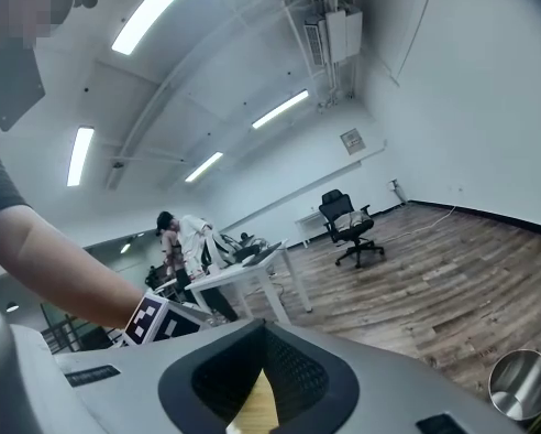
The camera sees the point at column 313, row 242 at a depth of 4.68 meters.
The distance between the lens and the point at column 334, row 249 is 3.28 meters.
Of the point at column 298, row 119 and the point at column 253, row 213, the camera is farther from the point at column 253, row 213.
